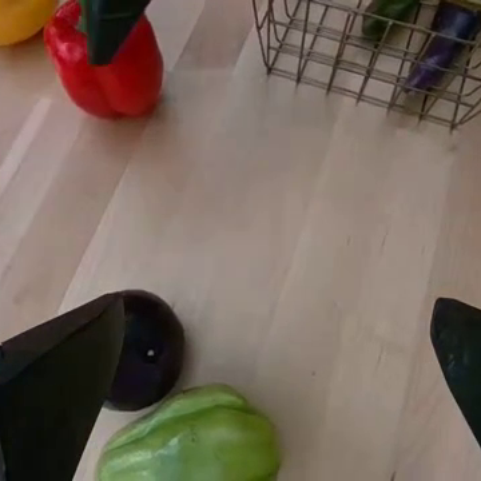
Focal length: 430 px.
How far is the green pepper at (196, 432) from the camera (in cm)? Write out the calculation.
True size ≈ 8.5 cm
Opposite edges: (116, 432), (274, 432)
Size in pixels = 274 - 116 = 158 px
Depth = focal length × true size / size in pixels = 430 × 8.5 / 158 = 23.1 cm
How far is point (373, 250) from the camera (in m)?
0.302
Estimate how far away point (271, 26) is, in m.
0.366
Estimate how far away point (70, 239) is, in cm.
30.7
